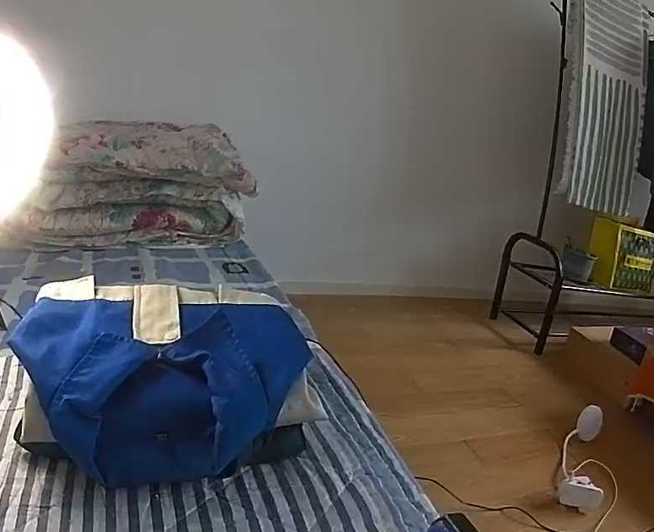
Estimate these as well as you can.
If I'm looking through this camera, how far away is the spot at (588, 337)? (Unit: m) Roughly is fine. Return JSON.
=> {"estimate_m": 1.84}
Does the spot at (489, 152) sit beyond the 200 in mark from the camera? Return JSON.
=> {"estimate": false}
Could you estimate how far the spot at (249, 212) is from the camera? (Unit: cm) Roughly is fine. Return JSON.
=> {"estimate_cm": 185}
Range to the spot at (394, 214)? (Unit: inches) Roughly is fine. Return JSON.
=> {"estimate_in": 82}
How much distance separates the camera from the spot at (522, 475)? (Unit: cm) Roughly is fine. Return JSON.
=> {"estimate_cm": 117}
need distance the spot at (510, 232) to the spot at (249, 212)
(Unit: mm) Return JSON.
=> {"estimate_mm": 1232}
